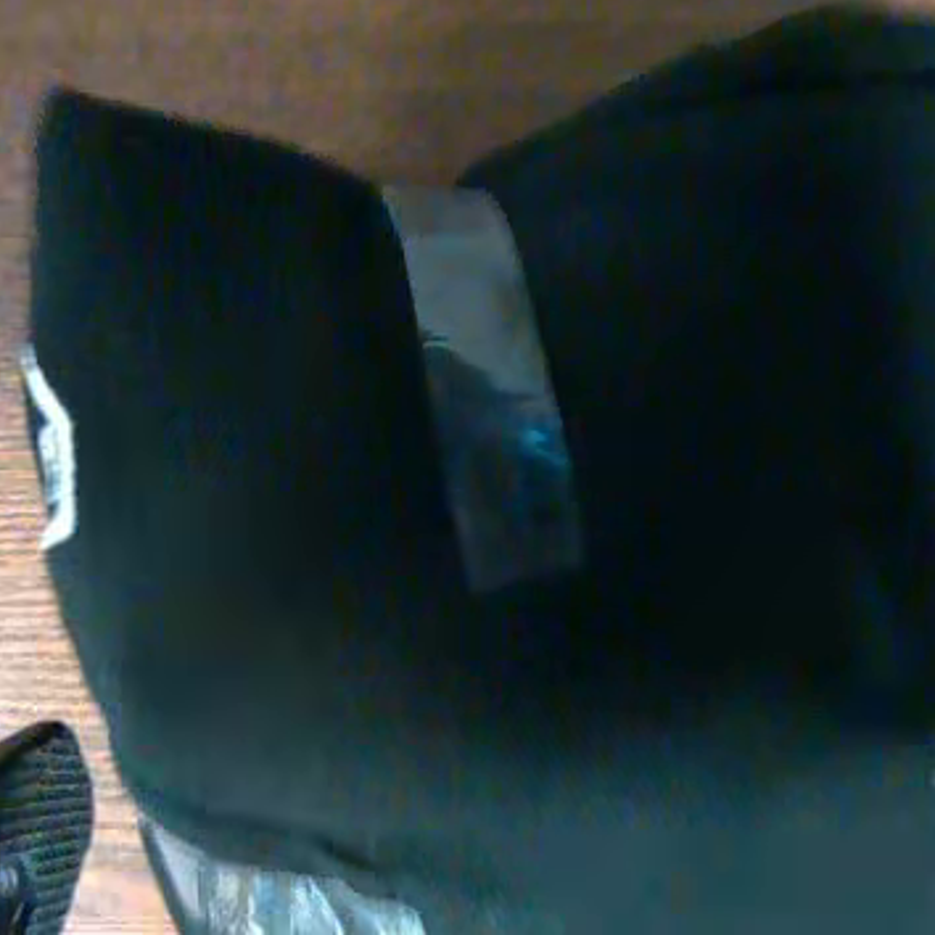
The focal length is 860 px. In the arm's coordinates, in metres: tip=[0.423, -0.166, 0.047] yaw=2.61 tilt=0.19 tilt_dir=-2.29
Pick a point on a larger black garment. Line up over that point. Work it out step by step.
Larger black garment: pixel (611, 748)
Going straight down, the gripper lands at: (492, 771)
Gap right in the picture ≈ 0.013 m
Gap up in the picture ≈ 0.003 m
Picture right, in the arm's axes = (cos(yaw), sin(yaw)) = (cos(2.61), sin(2.61)) = (-0.862, 0.507)
Picture up, in the arm's axes = (-sin(yaw), cos(yaw)) = (-0.507, -0.862)
Move = gap right · picture right + gap up · picture up = 0.013 · (-0.862, 0.507) + 0.003 · (-0.507, -0.862) = (-0.013, 0.004) m
New position = tip + move = (0.423, -0.166) + (-0.013, 0.004) = (0.410, -0.162) m
Distance to move = √((-0.013)² + 0.004²) = 0.014 m
Lined up before the move (within 0.02 m)? 0.014 < 0.02, so yes
